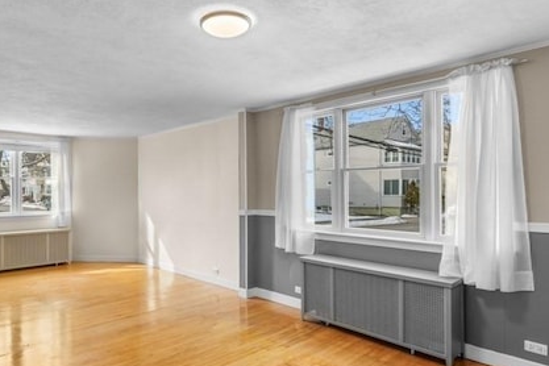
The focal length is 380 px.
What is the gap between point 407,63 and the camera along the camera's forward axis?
346cm

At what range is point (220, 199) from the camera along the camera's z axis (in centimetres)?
569

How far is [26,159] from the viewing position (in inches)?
274

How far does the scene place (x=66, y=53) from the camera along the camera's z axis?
298cm

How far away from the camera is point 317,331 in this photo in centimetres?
387

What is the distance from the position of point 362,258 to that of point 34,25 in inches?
137

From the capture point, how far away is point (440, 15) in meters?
2.56

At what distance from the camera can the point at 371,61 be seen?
337cm

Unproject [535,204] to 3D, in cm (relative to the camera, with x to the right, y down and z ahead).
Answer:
(196, 17, 305)

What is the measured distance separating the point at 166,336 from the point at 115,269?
3626 mm

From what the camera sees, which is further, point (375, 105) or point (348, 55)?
point (375, 105)

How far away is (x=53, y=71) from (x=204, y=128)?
8.97 feet

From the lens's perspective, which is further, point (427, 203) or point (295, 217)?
point (295, 217)

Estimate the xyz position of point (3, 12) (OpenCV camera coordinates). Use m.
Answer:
(-1.66, -1.04, 2.29)

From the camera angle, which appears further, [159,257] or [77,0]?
[159,257]

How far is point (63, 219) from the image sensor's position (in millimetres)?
7148

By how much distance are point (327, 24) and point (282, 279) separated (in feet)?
10.5

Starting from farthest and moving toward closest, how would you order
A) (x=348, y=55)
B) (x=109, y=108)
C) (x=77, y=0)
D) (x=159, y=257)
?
(x=159, y=257), (x=109, y=108), (x=348, y=55), (x=77, y=0)

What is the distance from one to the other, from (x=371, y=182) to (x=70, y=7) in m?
3.10

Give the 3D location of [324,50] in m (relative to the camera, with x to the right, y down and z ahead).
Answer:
(0.38, -1.03, 3.11)

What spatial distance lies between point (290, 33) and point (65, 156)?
6.10 meters

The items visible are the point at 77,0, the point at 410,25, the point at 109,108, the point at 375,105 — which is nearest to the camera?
the point at 77,0

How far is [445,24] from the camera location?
2.70 meters
